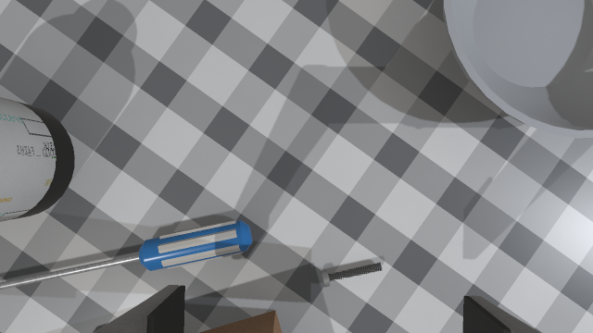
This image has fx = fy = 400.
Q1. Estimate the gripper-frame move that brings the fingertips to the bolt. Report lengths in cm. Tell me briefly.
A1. Roughly 1.4 cm right, 0.6 cm up and 4.2 cm forward.

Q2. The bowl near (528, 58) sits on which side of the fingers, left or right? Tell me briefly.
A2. Right.

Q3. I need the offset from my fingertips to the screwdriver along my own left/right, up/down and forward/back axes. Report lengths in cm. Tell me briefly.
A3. It's 6.4 cm left, 1.9 cm up and 2.9 cm forward.

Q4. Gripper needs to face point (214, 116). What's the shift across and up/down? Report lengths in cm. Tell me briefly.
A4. That's 4.8 cm left and 7.8 cm up.

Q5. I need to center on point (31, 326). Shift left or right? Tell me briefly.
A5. Left, no doubt.

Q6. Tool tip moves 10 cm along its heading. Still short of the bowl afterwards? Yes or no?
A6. no

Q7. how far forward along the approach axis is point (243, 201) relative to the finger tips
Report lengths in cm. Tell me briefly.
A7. 4.5 cm or so.

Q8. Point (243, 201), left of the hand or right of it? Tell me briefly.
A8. Left for point (243, 201).

